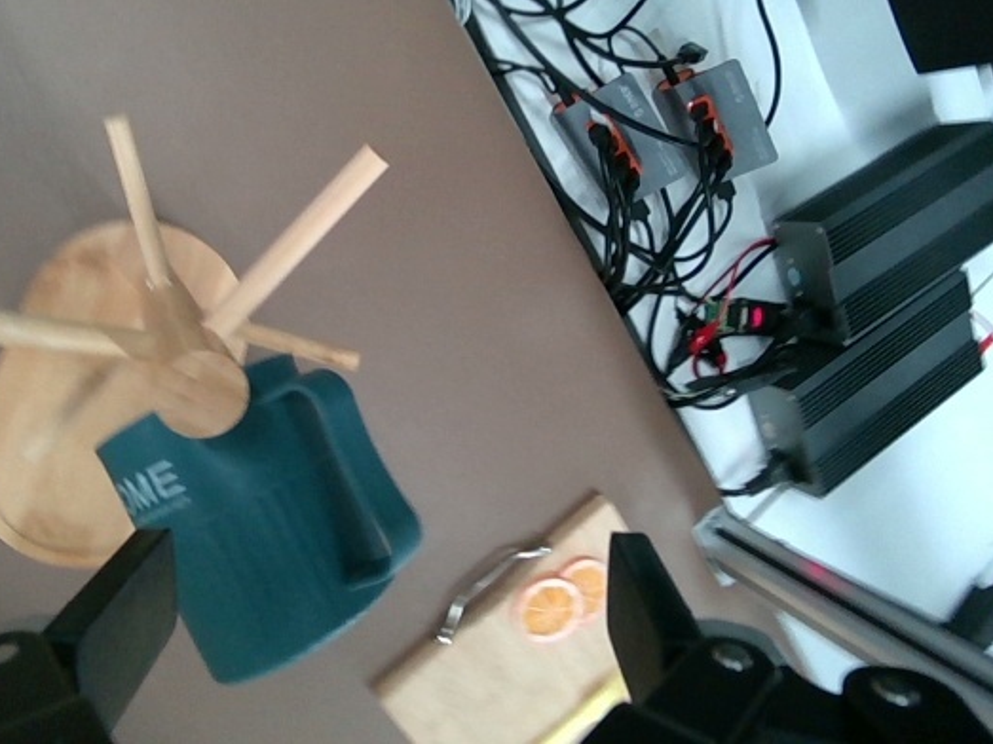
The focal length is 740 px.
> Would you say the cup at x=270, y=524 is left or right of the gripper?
Left, no doubt.
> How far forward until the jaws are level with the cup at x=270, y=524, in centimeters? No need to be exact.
About 4cm.
